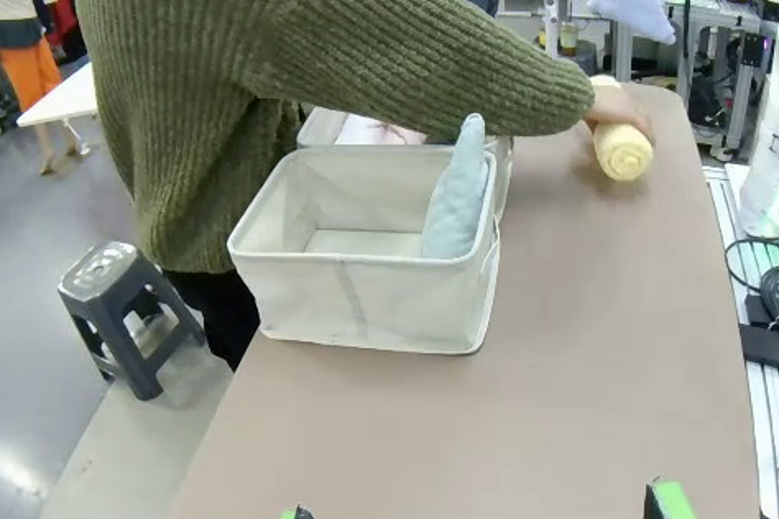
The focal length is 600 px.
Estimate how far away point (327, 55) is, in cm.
57.4
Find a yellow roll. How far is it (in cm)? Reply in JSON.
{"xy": [625, 150], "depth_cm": 79.4}
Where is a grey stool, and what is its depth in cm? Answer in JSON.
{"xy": [124, 309], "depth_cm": 167.7}
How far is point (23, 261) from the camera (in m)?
2.52
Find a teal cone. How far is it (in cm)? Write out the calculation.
Position in the image: (457, 191)
Edges: (438, 182), (481, 193)
Size in pixels = sqrt((481 - 438)^2 + (193 - 182)^2) = 44 px
True size ≈ 5.0 cm
Depth = focal length * true size / size in pixels = 600 * 5.0 / 44 = 68.2 cm
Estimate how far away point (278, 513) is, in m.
0.57
